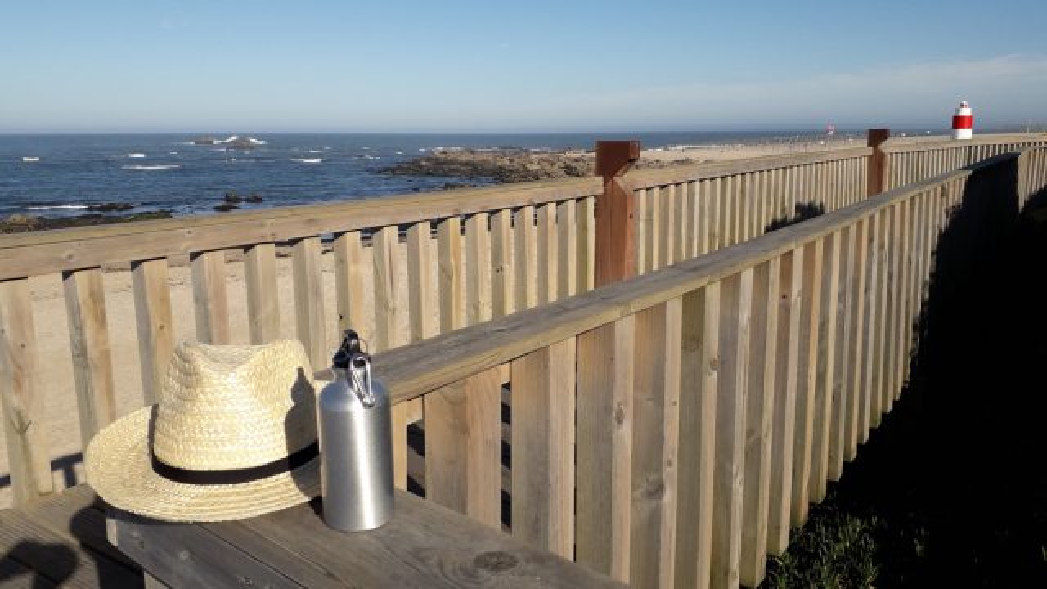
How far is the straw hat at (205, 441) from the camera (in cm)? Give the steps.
Edge pixels: (84, 453), (318, 453)
True size ≈ 34.2 cm
Apparent size = 318 - 84 = 234 px
Focal length ≈ 820 px
Depth = focal length × true size / apparent size = 820 × 34.2 / 234 = 119.8 cm
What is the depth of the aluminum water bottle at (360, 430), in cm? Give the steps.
Edge pixels: (352, 330), (358, 532)
True size ≈ 27.8 cm
Apparent size = √((358 - 352)² + (532 - 330)²) = 202 px
Depth = focal length × true size / apparent size = 820 × 27.8 / 202 = 112.9 cm
